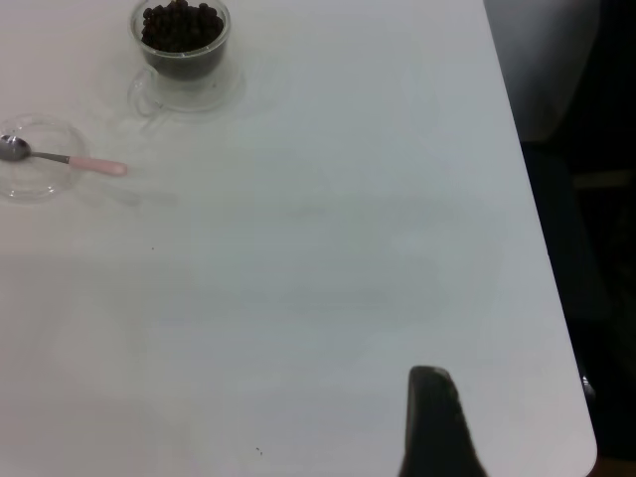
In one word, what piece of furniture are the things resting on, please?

Table

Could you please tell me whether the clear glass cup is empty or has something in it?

It has small, dark round items in it.

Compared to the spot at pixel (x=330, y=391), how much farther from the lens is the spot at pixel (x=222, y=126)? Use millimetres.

111

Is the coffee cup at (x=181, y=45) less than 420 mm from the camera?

No.

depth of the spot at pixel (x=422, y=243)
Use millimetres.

510

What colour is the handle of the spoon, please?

Pink

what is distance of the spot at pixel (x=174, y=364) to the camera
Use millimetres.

450

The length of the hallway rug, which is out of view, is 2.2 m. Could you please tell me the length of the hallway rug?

2.2 m

